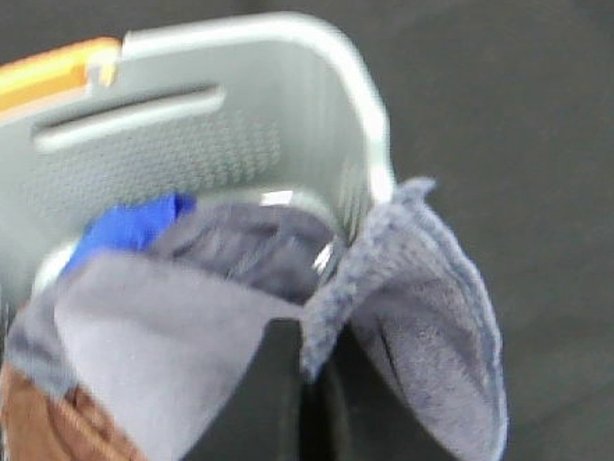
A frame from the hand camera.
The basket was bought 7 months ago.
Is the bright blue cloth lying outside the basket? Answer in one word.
No
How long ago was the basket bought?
7 months ago
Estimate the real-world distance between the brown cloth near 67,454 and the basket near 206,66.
roughly 23.6 cm
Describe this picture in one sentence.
A dark gripper holds a greyish cloth at the edge of a pale perforated basket containing grey, bright blue and brown fabric, with a dark surface around it.
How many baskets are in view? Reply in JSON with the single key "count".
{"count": 1}
